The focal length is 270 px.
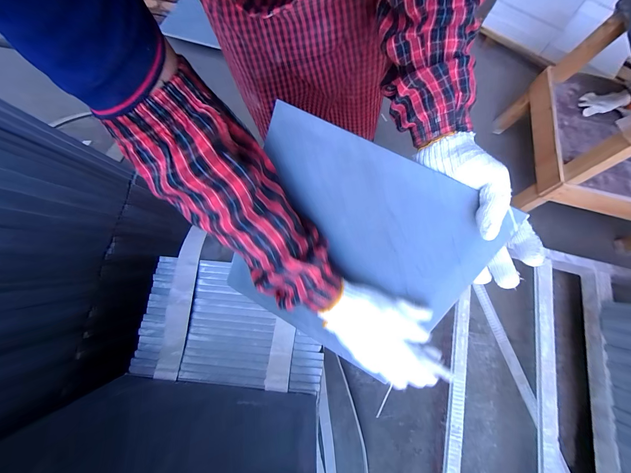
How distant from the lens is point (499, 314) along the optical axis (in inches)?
38.42

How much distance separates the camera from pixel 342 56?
0.478m

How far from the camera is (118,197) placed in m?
0.483

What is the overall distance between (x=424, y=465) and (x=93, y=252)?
1063 mm

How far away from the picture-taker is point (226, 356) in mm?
440

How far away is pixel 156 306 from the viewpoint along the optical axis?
0.458 m

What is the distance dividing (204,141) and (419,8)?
24.2 cm

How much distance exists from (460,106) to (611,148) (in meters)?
0.757

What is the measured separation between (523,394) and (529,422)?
0.080 m

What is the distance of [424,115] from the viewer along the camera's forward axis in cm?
28.5

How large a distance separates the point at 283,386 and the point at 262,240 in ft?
0.913

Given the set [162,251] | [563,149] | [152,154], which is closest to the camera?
[152,154]

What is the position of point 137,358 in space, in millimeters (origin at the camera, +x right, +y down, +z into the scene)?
(-292, 200, 437)

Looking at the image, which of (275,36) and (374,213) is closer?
(374,213)

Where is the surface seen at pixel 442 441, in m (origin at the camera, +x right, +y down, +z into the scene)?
(0.348, 0.562, 0.725)

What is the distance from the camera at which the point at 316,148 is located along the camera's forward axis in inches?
12.86

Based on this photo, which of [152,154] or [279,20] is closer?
[152,154]

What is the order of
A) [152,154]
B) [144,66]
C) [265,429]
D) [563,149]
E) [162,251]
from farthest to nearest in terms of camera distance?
[563,149]
[162,251]
[265,429]
[152,154]
[144,66]

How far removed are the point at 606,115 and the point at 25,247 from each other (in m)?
1.532

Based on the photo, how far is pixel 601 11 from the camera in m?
1.204

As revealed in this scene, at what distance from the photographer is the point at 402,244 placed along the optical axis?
0.326 meters

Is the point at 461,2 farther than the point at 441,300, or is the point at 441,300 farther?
the point at 441,300

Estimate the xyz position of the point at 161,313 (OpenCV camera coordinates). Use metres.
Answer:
(-0.262, 0.132, 0.454)
